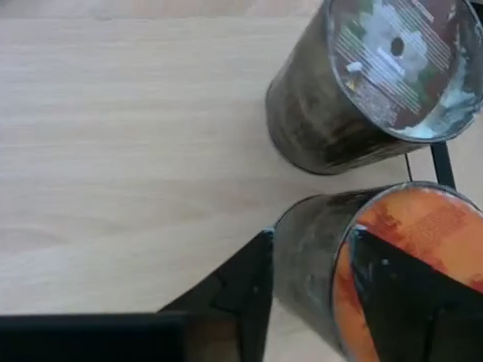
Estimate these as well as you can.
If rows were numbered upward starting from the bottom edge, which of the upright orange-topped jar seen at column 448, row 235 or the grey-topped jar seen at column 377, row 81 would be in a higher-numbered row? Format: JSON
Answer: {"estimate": "the grey-topped jar"}
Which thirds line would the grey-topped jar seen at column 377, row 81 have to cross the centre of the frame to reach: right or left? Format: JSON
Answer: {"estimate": "left"}
